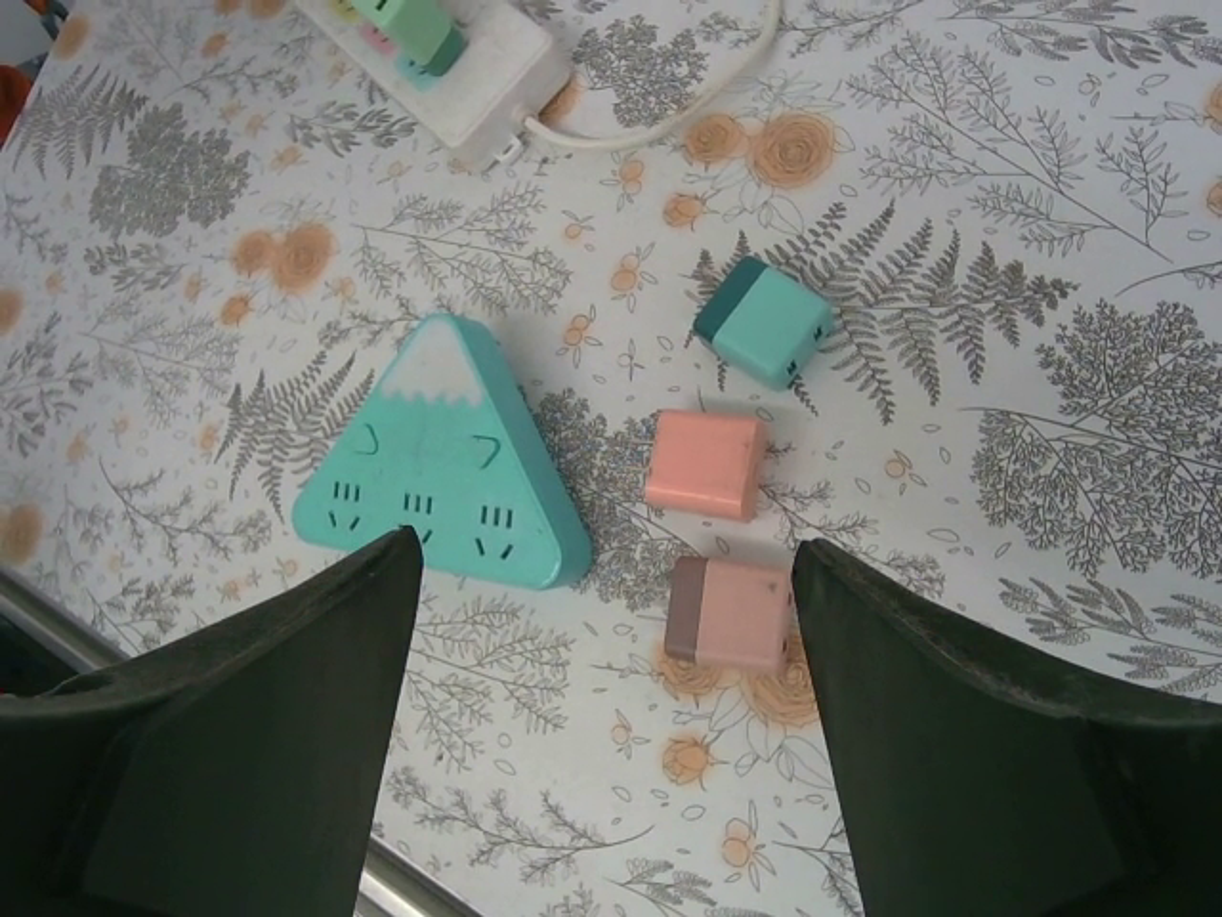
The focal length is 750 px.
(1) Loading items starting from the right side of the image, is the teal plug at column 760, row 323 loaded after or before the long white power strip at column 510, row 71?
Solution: Before.
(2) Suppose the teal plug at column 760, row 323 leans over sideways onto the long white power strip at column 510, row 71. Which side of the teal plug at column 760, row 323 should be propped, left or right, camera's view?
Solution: Left.
